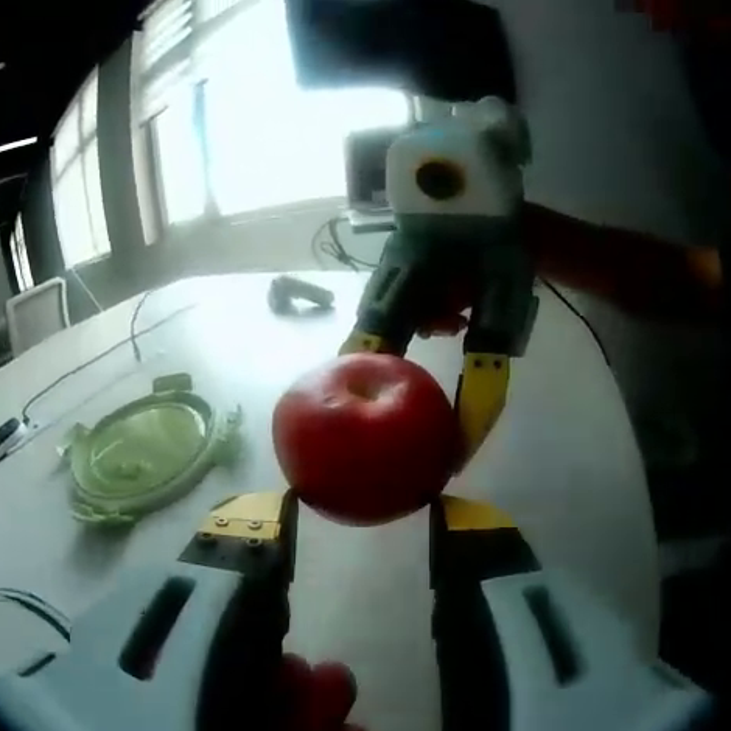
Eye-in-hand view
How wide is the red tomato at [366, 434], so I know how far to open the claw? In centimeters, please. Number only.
6.0
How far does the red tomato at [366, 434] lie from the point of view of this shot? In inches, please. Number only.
3.7
